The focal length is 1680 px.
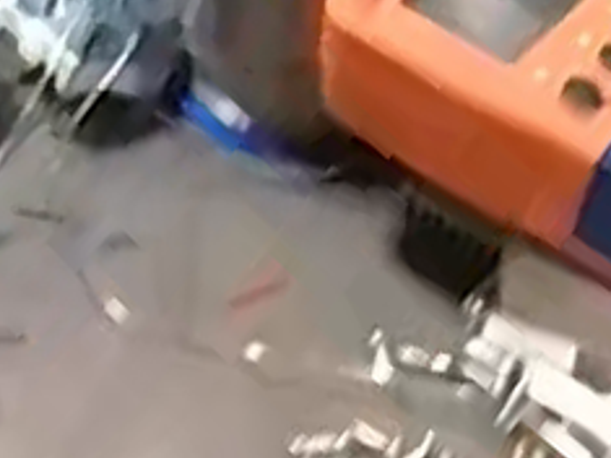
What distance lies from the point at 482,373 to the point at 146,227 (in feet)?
0.284

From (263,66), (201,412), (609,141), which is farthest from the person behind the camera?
(263,66)

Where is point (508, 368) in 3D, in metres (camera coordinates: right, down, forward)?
(0.043, 0.030, 0.360)

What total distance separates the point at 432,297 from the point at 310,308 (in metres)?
0.027

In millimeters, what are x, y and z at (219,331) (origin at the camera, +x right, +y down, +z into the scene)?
(-19, 22, 370)

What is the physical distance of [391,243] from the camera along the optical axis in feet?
1.273

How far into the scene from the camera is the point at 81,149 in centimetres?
39.8

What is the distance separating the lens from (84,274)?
0.378 m

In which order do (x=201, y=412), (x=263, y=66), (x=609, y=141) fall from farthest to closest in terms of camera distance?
(x=263, y=66)
(x=201, y=412)
(x=609, y=141)

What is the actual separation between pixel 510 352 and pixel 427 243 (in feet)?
0.121

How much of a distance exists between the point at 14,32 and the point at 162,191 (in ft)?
0.183

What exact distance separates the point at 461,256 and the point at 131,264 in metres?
0.075

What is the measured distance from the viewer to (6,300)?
371 mm

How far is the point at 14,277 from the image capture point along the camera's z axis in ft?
1.232

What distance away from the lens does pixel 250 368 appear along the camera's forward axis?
367 mm

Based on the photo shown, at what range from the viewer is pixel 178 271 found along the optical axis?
1.249 ft

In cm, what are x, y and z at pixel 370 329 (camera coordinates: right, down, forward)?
(1.4, 2.2, 36.8)

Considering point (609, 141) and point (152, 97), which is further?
point (152, 97)

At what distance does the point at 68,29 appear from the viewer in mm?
396

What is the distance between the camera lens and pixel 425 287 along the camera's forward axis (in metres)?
0.377

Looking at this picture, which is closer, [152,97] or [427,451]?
[427,451]
